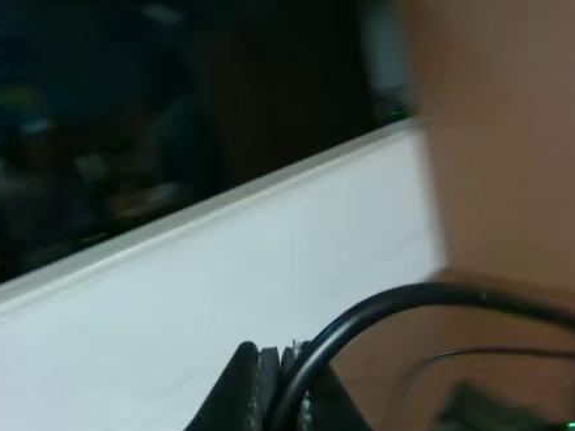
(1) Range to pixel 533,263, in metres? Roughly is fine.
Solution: Its depth is about 0.90 m.
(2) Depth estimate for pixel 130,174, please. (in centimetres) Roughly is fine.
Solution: Estimated at 99 cm.
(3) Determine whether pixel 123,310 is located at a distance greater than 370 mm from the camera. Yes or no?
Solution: yes
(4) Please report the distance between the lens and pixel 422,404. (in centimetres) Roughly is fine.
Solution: About 68 cm.
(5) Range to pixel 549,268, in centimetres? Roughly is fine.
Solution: Somewhere near 88 cm.
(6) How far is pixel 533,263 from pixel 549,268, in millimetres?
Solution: Approximately 31 mm.
